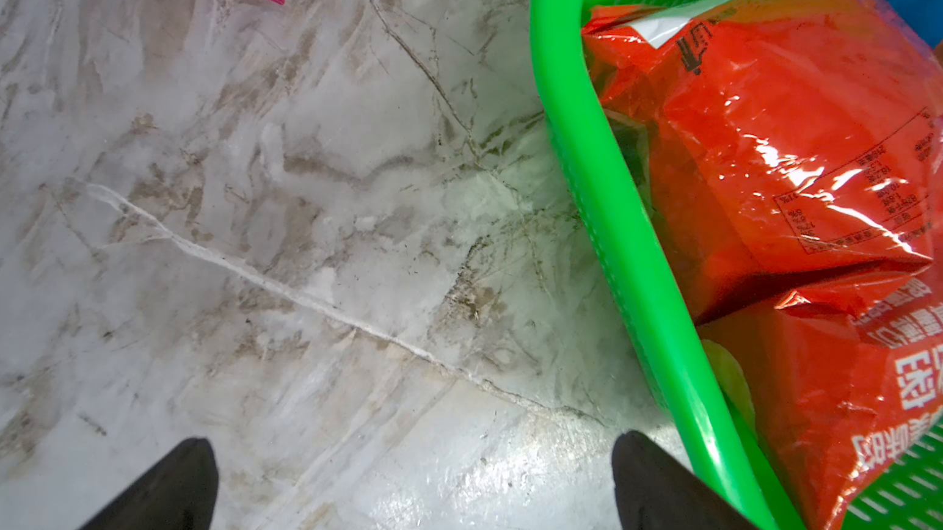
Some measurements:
Operator: lateral offset of the red chip bag at column 824, row 170 from the gripper fingers? Measure in m.
Robot: 0.132 metres right
Operator: Gripper-frame vertical error to the red chip bag at column 824, row 170? Measure in m.
Robot: 0.043 metres up
Operator: Does the TCP fall short of the red chip bag at column 824, row 170 after 0.05 metres along its heading? Reply YES or NO.
Robot: YES
